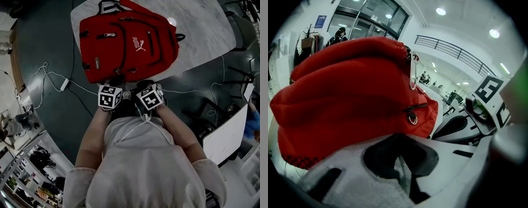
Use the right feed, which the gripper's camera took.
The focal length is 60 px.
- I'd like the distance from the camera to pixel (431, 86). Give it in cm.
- 139.8 centimeters
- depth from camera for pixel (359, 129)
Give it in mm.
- 76 millimeters
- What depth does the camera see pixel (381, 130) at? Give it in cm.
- 8.4 centimeters
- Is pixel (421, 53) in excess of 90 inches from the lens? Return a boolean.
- true
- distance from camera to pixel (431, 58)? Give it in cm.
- 328.1 centimeters
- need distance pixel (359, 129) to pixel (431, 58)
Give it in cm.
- 506.2 centimeters
